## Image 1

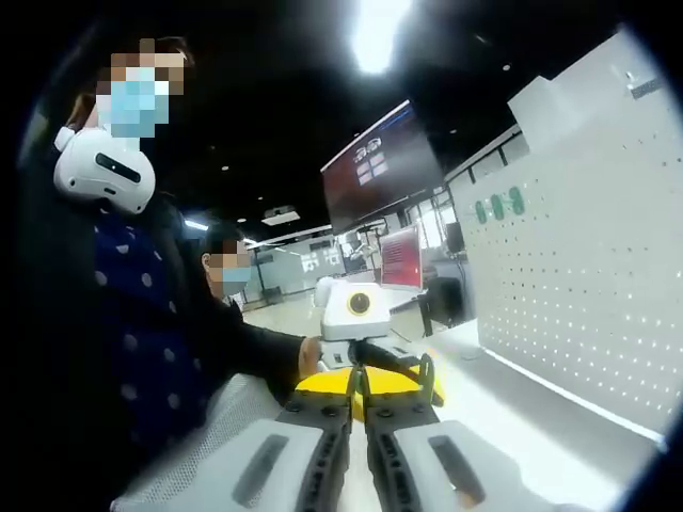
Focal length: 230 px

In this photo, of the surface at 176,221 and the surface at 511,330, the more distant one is the surface at 511,330.
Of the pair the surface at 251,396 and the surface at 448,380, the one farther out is the surface at 448,380.
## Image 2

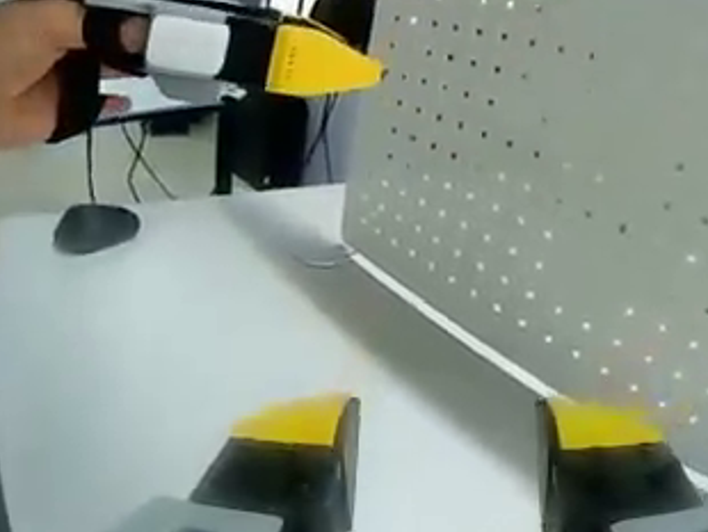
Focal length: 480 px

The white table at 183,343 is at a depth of 36.7 centimetres.
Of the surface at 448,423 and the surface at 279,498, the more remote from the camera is the surface at 448,423.
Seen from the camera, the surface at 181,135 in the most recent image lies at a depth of 337.0 centimetres.
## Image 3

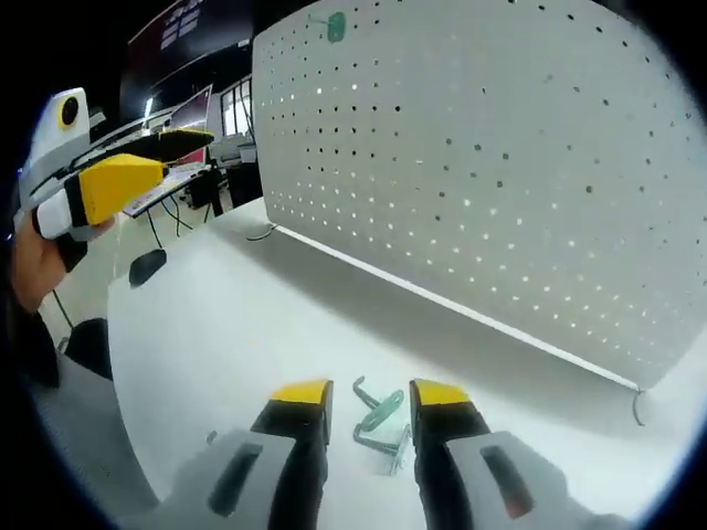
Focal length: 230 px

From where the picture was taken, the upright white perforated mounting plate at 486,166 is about 16.2 centimetres away.
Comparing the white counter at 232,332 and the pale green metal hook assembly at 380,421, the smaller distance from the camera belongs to the pale green metal hook assembly.
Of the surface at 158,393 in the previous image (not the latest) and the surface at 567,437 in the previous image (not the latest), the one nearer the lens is the surface at 567,437 in the previous image (not the latest).
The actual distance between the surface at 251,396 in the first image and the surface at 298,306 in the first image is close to 482.0 centimetres.
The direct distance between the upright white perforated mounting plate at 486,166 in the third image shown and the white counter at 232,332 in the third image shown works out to 30.0 centimetres.
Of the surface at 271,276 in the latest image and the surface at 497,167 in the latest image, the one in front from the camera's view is the surface at 497,167 in the latest image.
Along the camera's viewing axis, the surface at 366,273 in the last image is 31.0 centimetres out.
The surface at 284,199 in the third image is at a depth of 35.2 centimetres.
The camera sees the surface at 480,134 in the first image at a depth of 282.4 centimetres.
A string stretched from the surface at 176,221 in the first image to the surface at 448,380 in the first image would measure 56.0 centimetres.
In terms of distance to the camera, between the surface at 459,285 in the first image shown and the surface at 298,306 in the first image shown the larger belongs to the surface at 298,306 in the first image shown.
